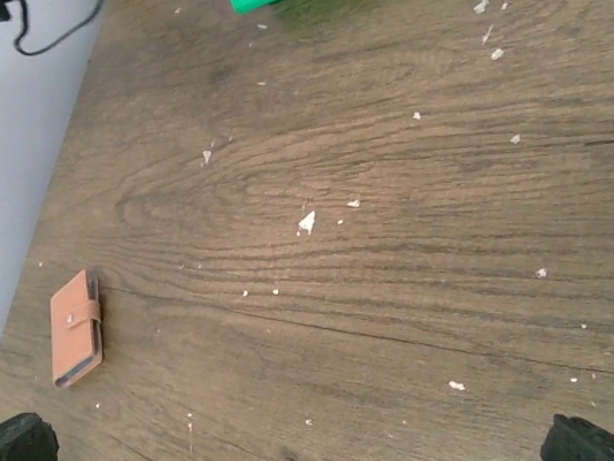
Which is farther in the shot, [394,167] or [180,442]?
[180,442]

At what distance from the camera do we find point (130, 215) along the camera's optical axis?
22.60 inches

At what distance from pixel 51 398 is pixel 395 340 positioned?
42.6 cm

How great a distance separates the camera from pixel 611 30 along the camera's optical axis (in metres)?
0.31

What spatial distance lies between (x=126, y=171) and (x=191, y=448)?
1.105ft

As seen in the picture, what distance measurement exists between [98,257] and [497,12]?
1.525 ft

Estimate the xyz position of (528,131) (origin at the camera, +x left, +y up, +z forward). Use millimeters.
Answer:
(-133, 59, 320)

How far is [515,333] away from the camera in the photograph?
0.938 ft

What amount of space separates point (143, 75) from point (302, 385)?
0.47 m

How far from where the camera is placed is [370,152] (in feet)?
1.28

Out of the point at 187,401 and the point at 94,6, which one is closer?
the point at 187,401

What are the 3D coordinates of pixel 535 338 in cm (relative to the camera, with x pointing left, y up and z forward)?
(-12.1, -5.7, 27.8)

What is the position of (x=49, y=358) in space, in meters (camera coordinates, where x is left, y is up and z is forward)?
(0.300, -0.148, 0.590)

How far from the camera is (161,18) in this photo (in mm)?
677

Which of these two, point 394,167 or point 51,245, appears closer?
point 394,167

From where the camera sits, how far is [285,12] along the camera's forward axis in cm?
51.1

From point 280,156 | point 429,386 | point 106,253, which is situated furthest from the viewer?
point 106,253

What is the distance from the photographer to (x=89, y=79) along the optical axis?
76.5 cm

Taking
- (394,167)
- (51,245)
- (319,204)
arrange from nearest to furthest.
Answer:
(394,167)
(319,204)
(51,245)

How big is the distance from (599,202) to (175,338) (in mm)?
345

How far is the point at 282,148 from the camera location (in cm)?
45.2

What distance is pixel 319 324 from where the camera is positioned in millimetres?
369

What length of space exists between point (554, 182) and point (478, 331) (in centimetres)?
9.4
